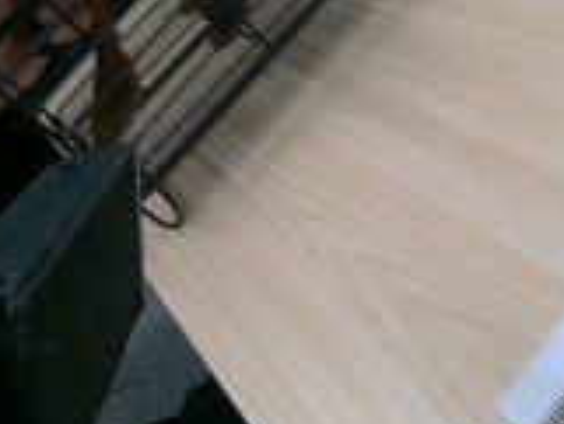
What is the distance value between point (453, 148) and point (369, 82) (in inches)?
2.98

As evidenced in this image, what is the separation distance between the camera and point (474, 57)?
31.7cm

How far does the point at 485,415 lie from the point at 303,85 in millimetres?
210

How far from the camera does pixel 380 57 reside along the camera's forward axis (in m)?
0.361

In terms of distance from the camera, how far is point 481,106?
298 millimetres

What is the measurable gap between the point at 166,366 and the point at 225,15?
1.085m

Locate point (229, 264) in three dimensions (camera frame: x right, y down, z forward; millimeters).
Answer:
(-23, 23, 343)

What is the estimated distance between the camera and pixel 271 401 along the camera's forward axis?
282mm

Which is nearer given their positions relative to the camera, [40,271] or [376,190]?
[40,271]

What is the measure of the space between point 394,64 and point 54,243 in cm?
29.2

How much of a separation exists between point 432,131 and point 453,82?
26mm

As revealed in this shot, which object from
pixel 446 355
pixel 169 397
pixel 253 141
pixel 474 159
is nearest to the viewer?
pixel 446 355

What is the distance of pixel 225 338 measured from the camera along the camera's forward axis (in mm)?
317

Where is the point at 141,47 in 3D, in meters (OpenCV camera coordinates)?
(-0.102, -0.121, 0.553)

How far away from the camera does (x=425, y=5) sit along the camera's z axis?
1.185 feet

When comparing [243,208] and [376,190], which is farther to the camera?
[243,208]

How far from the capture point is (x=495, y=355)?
23.4 cm

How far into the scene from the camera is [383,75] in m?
0.350

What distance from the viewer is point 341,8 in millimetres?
410

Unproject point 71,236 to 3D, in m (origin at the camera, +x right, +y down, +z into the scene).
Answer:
(-0.021, 0.002, 0.079)

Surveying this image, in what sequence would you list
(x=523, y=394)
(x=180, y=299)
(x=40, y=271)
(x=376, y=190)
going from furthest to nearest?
(x=180, y=299), (x=376, y=190), (x=523, y=394), (x=40, y=271)

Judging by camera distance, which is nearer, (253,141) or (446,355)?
(446,355)

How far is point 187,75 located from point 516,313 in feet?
0.976
